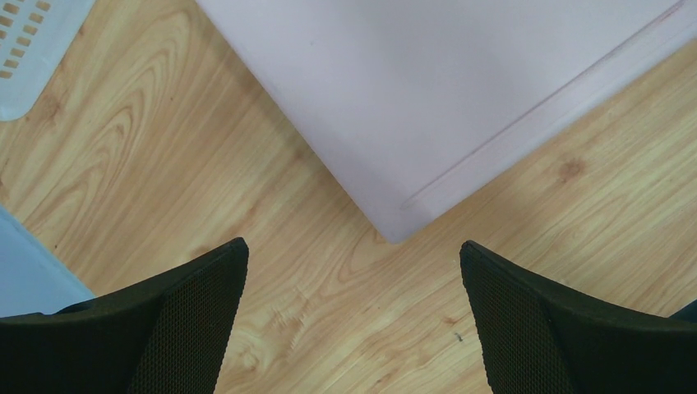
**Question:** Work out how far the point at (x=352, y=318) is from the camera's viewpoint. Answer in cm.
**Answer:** approx. 27.1 cm

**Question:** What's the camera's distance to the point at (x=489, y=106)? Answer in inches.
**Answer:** approx. 5.8 in

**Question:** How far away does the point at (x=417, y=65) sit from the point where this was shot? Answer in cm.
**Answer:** approx. 14.9 cm

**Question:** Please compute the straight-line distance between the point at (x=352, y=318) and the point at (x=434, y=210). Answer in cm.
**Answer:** approx. 14.5 cm

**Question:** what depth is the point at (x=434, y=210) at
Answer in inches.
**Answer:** approx. 6.3 in

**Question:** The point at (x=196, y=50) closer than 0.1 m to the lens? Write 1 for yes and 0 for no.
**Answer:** 0

